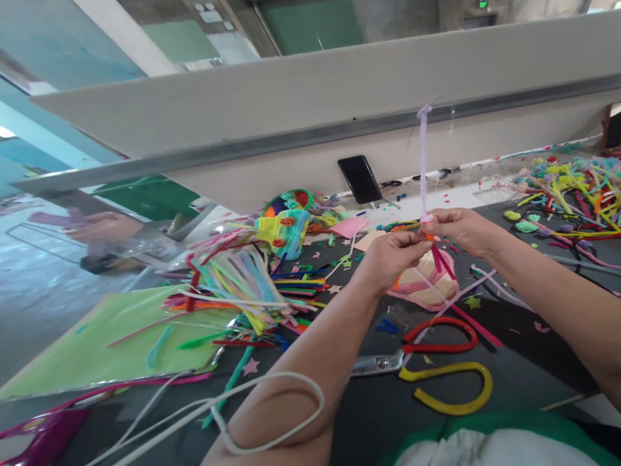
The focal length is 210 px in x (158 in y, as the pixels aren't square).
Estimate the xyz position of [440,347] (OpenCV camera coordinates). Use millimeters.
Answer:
(166, 214, 243)

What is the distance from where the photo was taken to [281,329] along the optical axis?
404 mm

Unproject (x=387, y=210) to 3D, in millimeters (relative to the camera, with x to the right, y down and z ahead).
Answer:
(201, -88, 566)

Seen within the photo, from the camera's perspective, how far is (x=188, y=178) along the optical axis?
0.656m

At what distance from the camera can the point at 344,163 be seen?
0.564 metres

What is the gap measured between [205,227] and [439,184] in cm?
76.2

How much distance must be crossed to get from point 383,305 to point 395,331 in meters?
0.057

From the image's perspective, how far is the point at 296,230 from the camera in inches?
21.60

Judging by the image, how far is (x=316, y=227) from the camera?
1.925 ft

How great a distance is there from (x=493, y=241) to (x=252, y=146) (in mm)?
531

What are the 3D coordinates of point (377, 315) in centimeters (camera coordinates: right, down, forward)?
(10.2, 18.5, 33.5)

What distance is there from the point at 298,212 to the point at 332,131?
9.84 inches

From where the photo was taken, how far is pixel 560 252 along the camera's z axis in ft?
0.755

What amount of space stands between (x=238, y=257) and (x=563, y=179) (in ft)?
2.740

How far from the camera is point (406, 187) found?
620 mm

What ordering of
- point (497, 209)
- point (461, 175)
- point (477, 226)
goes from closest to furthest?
point (477, 226)
point (497, 209)
point (461, 175)

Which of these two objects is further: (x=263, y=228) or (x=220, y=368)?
(x=263, y=228)

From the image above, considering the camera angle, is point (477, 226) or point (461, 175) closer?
point (477, 226)

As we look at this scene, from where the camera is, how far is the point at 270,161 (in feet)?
1.919

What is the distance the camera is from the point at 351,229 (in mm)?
553

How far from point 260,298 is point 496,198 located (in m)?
0.599

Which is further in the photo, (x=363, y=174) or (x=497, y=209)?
(x=363, y=174)

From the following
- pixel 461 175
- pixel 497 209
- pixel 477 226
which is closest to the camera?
pixel 477 226
